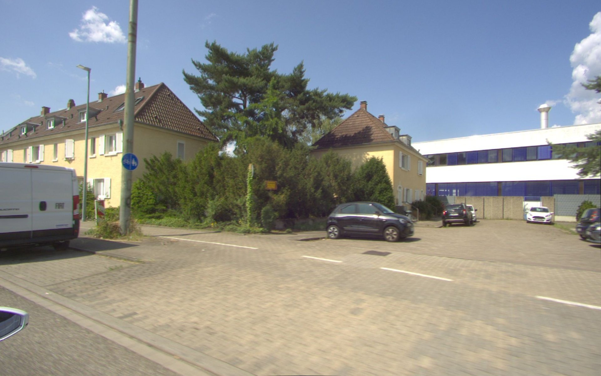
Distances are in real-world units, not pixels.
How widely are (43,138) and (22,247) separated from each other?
22.8 m

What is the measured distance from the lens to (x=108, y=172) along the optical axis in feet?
69.3

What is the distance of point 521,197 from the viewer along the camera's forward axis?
3209 cm

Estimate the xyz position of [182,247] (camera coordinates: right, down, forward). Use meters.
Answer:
(-3.25, 1.40, 8.42)

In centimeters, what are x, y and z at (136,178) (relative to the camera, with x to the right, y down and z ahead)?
(-1078, -94, 2017)

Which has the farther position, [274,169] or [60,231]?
[274,169]

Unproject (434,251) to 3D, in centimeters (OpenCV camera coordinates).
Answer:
(415, 171, 955)

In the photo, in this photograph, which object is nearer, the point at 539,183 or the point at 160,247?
the point at 160,247

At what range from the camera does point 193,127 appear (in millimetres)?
24600

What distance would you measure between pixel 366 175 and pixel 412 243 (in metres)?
11.9

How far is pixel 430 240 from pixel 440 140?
34.7 metres

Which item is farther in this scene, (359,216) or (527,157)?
(527,157)

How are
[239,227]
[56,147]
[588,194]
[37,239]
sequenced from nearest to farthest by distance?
[37,239] < [239,227] < [56,147] < [588,194]

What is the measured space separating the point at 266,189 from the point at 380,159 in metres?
12.8

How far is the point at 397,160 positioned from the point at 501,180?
20556mm

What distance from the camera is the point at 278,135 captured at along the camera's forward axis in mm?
21928

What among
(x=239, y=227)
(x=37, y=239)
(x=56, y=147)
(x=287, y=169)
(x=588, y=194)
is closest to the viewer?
(x=37, y=239)

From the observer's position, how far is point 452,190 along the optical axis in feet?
137

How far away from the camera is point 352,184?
20.2 metres

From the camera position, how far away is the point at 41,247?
8684mm

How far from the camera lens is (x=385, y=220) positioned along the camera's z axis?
11.9 m

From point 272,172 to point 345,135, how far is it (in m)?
15.3

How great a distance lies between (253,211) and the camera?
41.1ft
